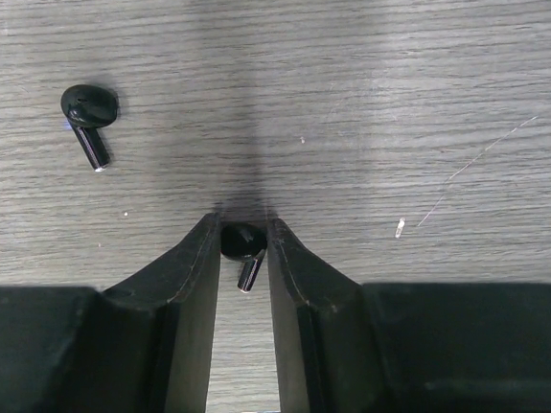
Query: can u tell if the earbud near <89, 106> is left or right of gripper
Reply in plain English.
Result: Easy: left.
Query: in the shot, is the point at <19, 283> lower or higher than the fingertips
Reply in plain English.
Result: The point at <19, 283> is lower in the shot.
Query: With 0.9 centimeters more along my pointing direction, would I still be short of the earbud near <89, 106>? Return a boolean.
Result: true
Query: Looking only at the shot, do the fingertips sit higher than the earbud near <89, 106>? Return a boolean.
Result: False.
